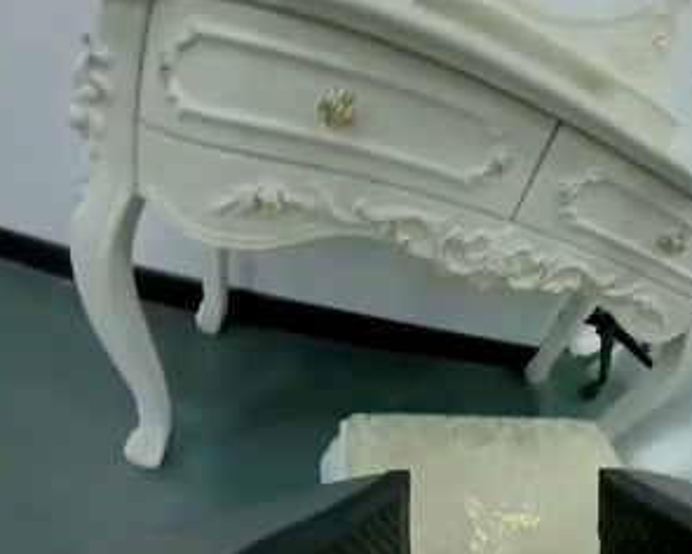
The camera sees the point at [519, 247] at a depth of 14.4 in.
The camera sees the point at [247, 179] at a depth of 13.8 in.
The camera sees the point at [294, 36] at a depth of 11.0 in.
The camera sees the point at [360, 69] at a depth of 11.4 in.
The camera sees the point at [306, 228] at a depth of 14.9 in.
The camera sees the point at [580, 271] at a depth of 14.4 in.
